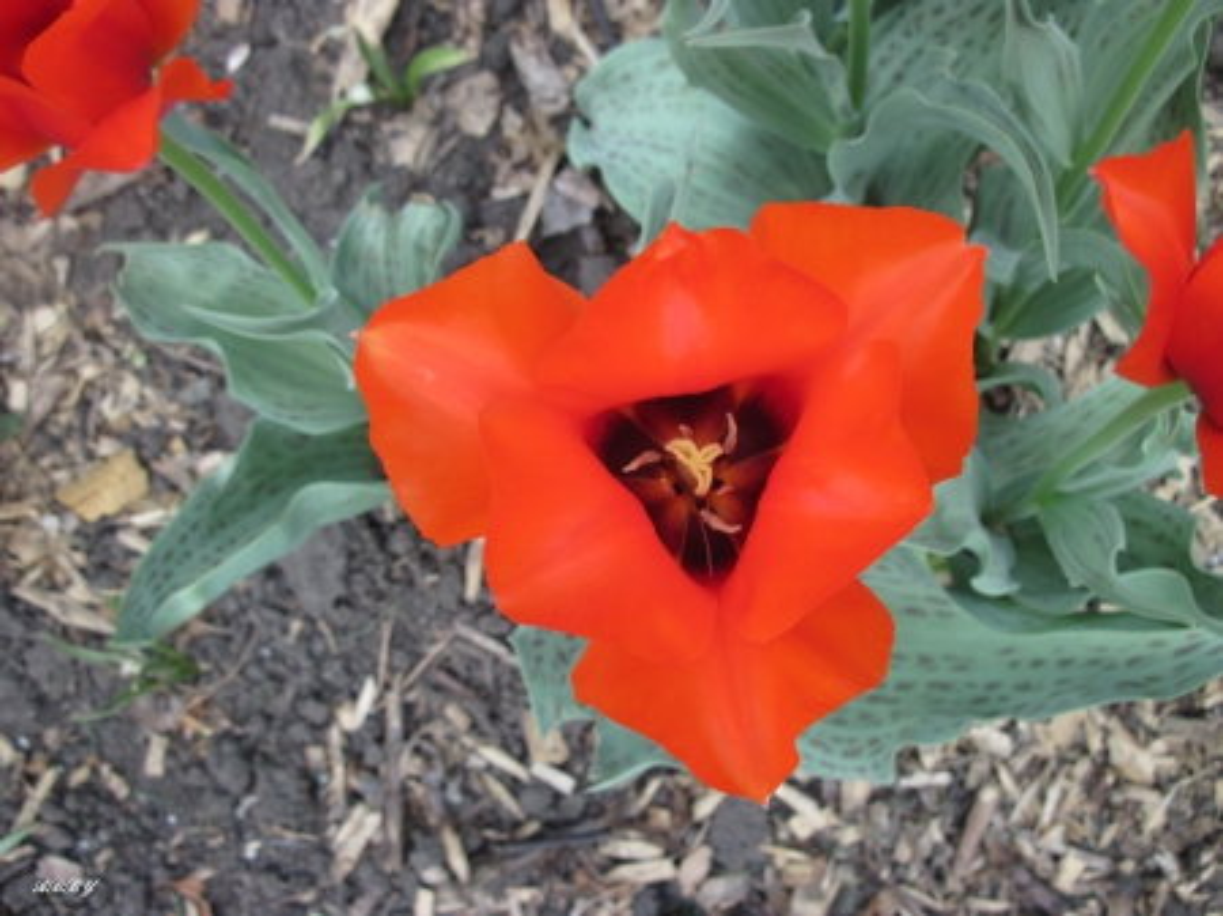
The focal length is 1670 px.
Q1. Distance of the green stem at pixel (1093, 449) from the lens?
A1. 33.6 cm

Q2. Tell me how far into the scene the red petal at pixel (746, 691) sits, measured from the camera.
A2. 26.3 cm

Q3. How far is the tulip center from where the picture was taken?
A3. 28.0 cm

Q4. Quick check: how far is the wood chip at pixel (107, 487) from the green leaf at pixel (248, 520)?
A4. 9.9 cm

Q5. Can you tell if the green leaf at pixel (248, 520) is closer to the camera than the wood chip at pixel (107, 487)? (Y/N)
A5. Y

